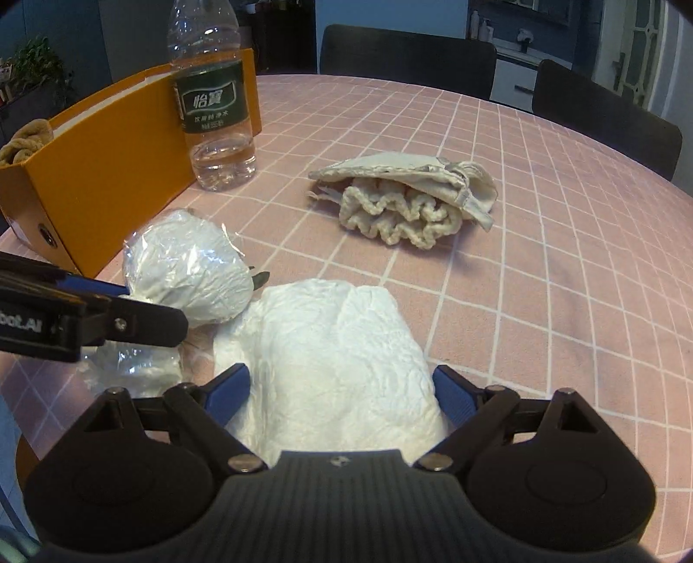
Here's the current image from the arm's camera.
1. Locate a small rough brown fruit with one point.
Not in the image.
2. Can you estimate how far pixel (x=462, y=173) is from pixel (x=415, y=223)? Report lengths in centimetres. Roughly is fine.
About 5 centimetres.
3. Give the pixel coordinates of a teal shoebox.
Not visible.
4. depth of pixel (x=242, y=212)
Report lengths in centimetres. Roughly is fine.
About 26 centimetres.
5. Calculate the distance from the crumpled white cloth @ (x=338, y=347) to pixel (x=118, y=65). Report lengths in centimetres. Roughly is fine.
About 250 centimetres.
